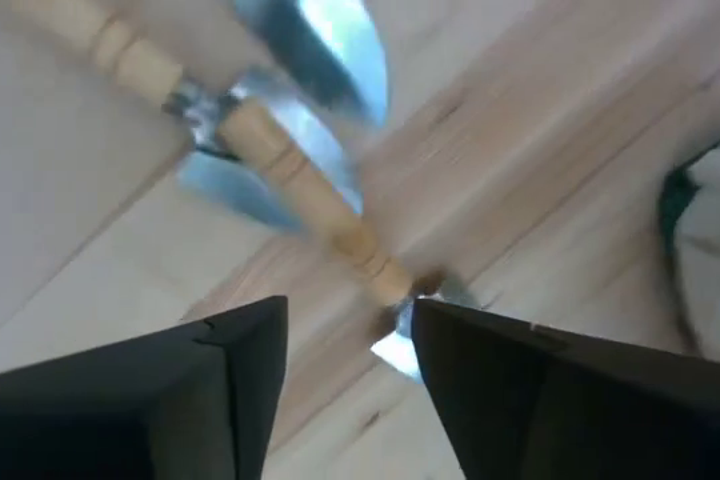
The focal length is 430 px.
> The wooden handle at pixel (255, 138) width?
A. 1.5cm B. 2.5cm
A
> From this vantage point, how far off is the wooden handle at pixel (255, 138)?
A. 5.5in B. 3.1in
A
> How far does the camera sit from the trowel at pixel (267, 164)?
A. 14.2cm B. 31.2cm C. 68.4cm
A
